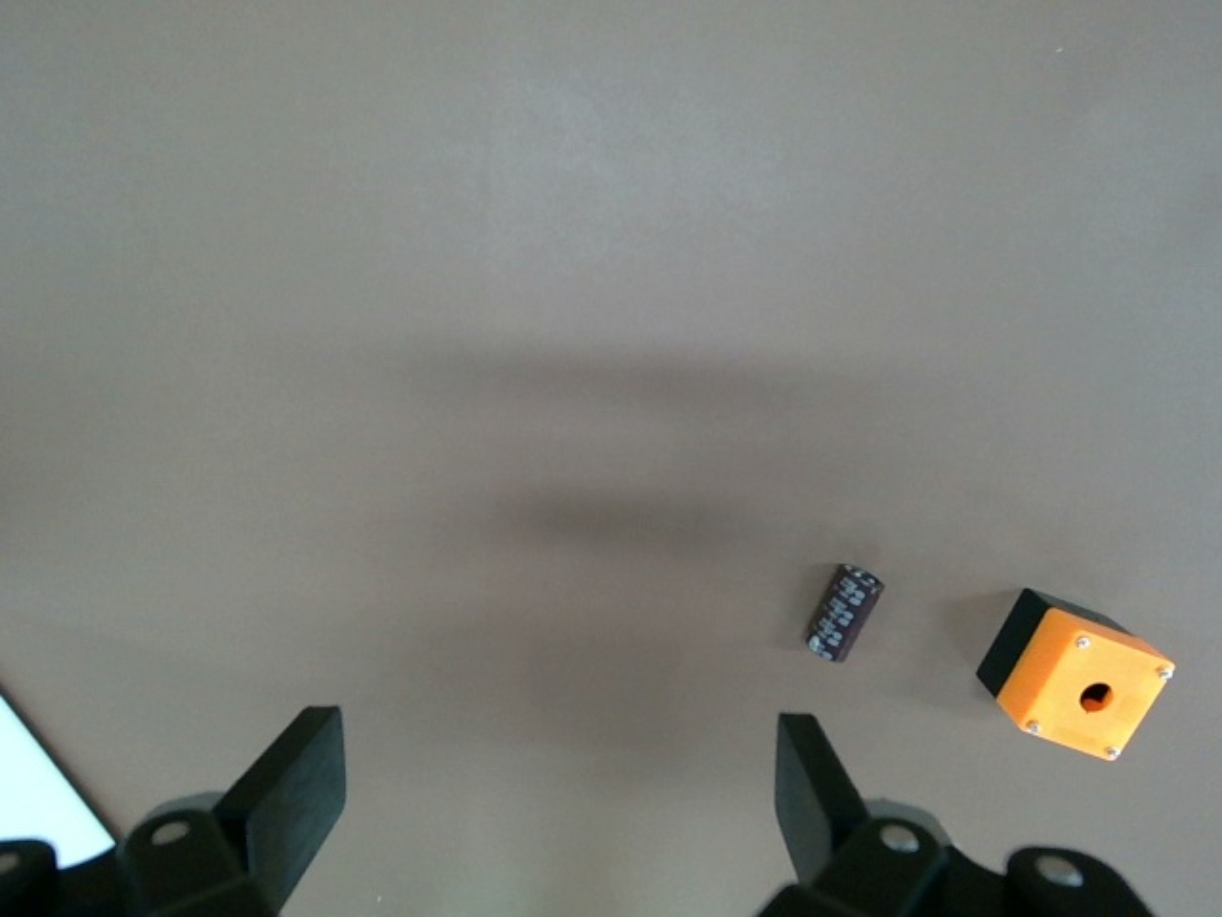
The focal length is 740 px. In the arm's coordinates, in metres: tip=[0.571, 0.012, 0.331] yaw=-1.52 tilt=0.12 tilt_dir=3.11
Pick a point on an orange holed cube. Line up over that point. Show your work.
Orange holed cube: at (1072, 677)
Where the gripper would land: (598, 433)
Gap right in the picture ~ 0.297 m
Gap up in the picture ~ -0.148 m
Picture right, in the arm's axes = (cos(yaw), sin(yaw)) = (cos(-1.52), sin(-1.52)) = (0.051, -0.999)
Picture up, in the arm's axes = (-sin(yaw), cos(yaw)) = (0.999, 0.051)
Move = gap right * picture right + gap up * picture up = 0.297 * (0.051, -0.999) + (-0.148) * (0.999, 0.051) = (-0.133, -0.304) m
Target = tip + move = (0.571, 0.012) + (-0.133, -0.304) = (0.438, -0.292) m
Distance to move = sqrt((-0.133)**2 + (-0.304)**2) = 0.332 m
Lined up already (within 0.02 m)? 0.332 >= 0.02, so no
